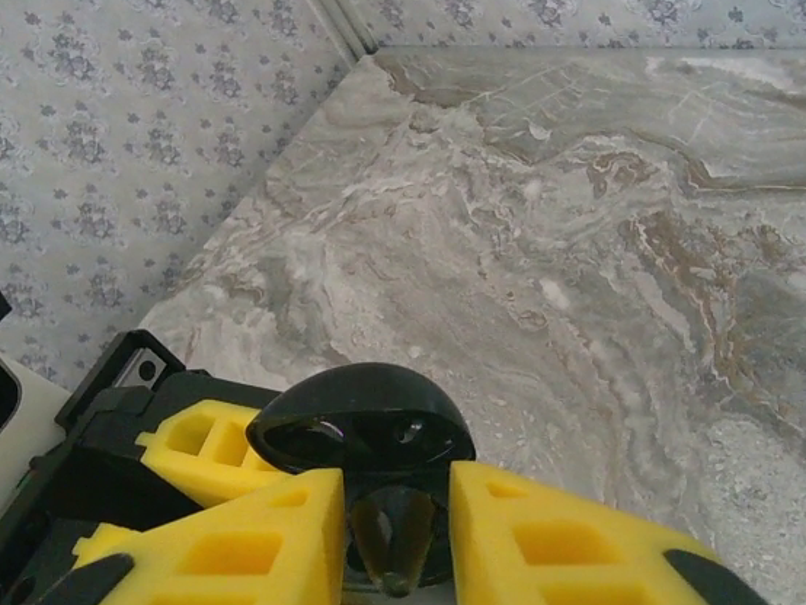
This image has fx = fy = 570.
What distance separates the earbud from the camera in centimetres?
9.4 centimetres.
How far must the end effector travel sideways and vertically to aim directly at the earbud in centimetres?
Left by 0.1 centimetres, down by 0.8 centimetres.
